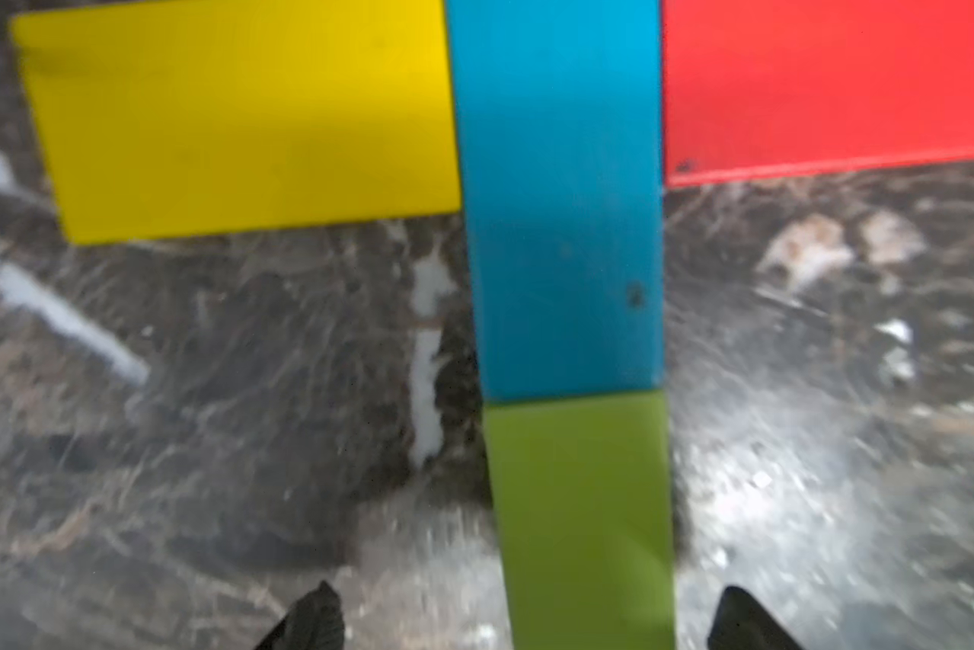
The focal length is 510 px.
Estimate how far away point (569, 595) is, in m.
0.090
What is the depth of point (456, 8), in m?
0.070
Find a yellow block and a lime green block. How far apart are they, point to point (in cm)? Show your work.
Yellow block: at (241, 105), depth ≈ 7.3 cm
Lime green block: at (581, 549), depth ≈ 8.8 cm
Difference in the image plane ≈ 8.3 cm
Depth difference = 8.8 − 7.3 = 1.5 cm
Straight-line distance = √(difference in the image plane² + depth difference²) = √(8.3² + 1.5²) = 8.4 cm
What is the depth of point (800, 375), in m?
0.096
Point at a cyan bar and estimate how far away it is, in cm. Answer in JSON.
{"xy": [550, 139], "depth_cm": 7.4}
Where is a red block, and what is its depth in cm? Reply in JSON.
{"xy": [883, 44], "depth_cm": 7.0}
